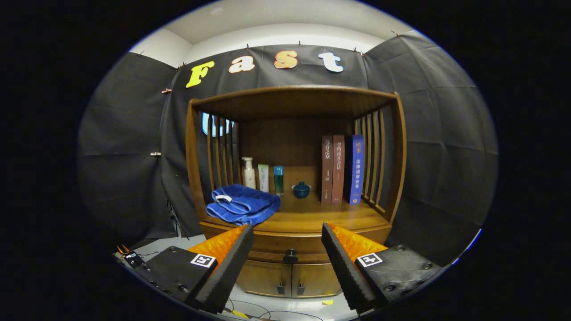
Relative to the camera, is the cabinet at (294, 232) nearer than the small blue lidded pot at (302, 189)? (yes/no) -> yes
Could you check which is nearer to the camera, the countertop at (321, 216) or the drawer at (285, 247)? -> Comparing the countertop at (321, 216) with the drawer at (285, 247), the nearer to the camera is the drawer.
what is distance of the folded blue towel at (243, 204) to the camera
(Unit: millimeters) -> Along the camera's viewing axis, the folded blue towel at (243, 204) is 374 millimeters out.
Report the depth value at the spot at (245, 195). (Unit: millimeters) -> From the lens, the spot at (245, 195) is about 432 millimeters away.
How far away from the viewer does the spot at (182, 150) sit (millimeters)? -> The range from the camera to the spot at (182, 150) is 996 millimeters.
Check the photo: how much farther is the spot at (262, 149) than the spot at (294, 187) (millimeters)? -> The difference in camera distance, the spot at (262, 149) minus the spot at (294, 187), is 109 millimeters.
what is distance of the spot at (290, 123) to the camera
(Unit: millimeters) -> The depth of the spot at (290, 123) is 636 millimeters.
